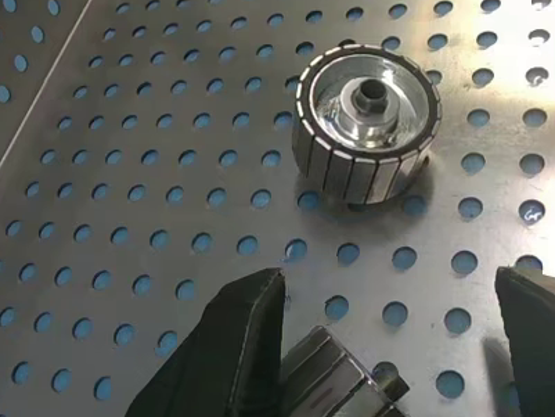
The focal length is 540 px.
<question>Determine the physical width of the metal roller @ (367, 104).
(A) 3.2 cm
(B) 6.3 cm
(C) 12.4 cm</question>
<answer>A</answer>
